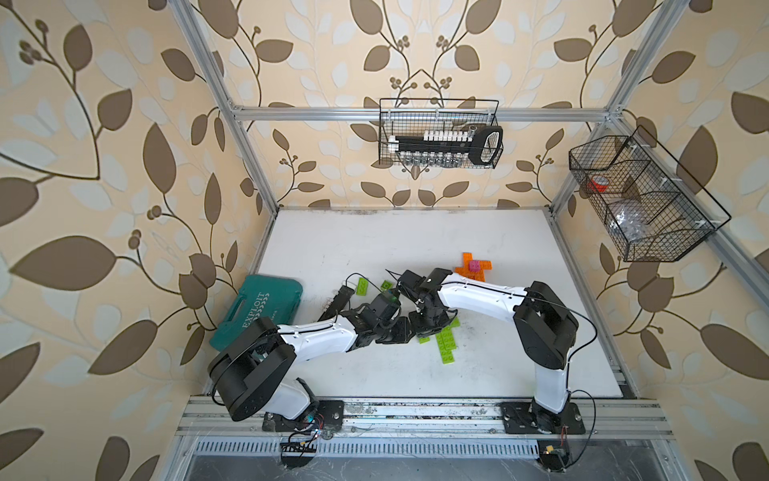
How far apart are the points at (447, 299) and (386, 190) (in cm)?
66.9
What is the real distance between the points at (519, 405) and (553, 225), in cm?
72.5
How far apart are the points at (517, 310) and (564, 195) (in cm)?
89.0
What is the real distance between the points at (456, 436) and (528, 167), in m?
0.911
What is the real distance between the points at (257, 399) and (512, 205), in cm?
113.6
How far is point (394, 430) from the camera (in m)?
0.741
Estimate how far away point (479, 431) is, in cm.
74.4
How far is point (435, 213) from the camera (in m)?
1.221
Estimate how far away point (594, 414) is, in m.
0.719
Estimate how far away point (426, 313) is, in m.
0.737
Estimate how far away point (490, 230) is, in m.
1.141
